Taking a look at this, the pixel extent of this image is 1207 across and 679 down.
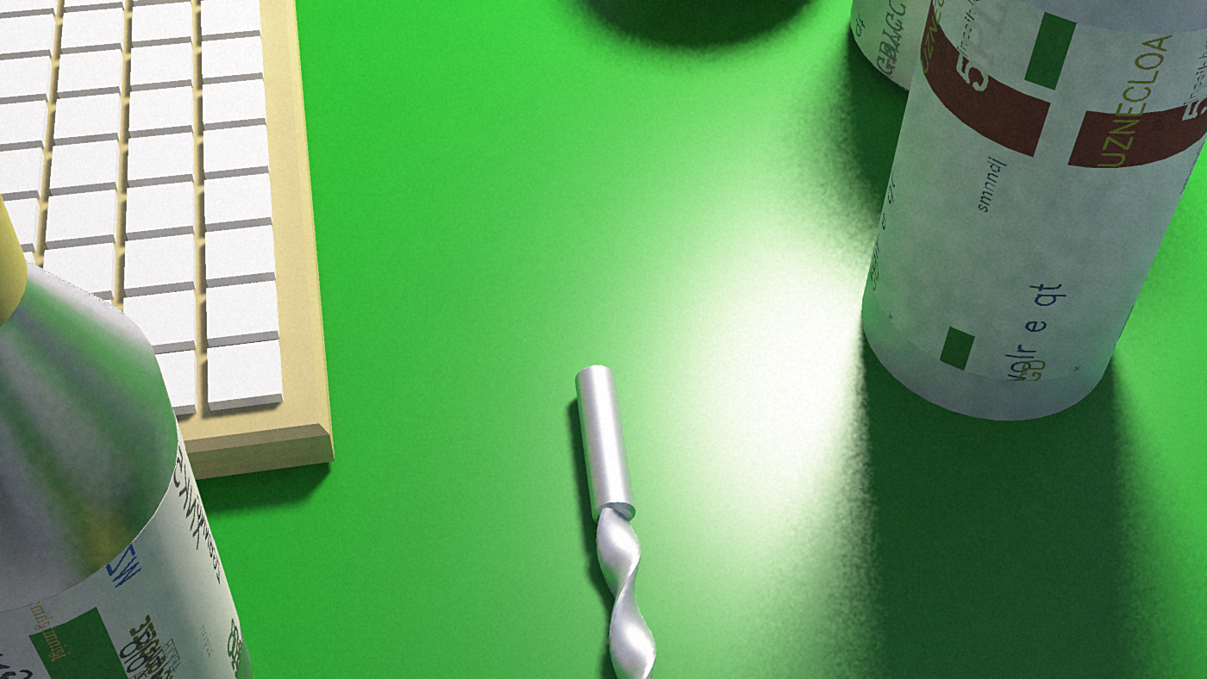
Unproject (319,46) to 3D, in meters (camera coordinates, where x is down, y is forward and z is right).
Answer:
(-0.087, 0.440, -0.084)

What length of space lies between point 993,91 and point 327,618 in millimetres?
174

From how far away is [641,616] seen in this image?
1.019ft

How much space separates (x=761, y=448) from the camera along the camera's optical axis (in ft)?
1.137

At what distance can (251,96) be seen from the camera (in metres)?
0.398

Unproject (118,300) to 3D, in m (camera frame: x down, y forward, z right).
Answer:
(-0.009, 0.353, -0.115)

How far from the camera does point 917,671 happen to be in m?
0.309

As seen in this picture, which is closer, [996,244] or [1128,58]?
[1128,58]

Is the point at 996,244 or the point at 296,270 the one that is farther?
the point at 296,270

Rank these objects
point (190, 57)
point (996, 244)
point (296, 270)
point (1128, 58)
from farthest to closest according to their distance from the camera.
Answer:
point (190, 57)
point (296, 270)
point (996, 244)
point (1128, 58)

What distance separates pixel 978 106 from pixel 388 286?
15.6cm

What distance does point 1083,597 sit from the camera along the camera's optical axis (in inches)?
12.68

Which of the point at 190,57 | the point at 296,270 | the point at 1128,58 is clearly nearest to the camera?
the point at 1128,58

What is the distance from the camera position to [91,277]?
35.4cm

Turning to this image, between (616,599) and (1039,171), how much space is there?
12.2cm

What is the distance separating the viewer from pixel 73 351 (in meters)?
0.218

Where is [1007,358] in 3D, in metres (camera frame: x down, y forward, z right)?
(0.004, 0.337, 0.091)

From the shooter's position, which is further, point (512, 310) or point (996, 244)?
point (512, 310)

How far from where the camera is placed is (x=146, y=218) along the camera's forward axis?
36.7cm

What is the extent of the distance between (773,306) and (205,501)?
14.6 centimetres

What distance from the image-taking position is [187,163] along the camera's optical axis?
1.249 ft

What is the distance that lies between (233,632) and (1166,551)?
0.201 m

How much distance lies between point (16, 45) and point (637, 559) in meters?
0.232
